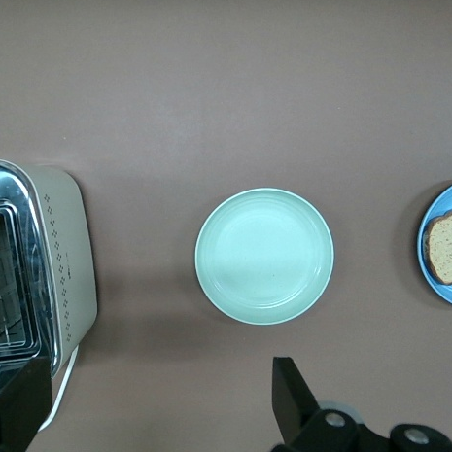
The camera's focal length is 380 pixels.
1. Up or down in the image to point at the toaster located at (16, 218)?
up
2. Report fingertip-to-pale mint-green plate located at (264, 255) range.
411mm
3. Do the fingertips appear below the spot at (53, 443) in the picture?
no
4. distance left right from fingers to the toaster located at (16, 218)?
162mm left
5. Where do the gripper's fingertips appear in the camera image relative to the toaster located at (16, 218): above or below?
below
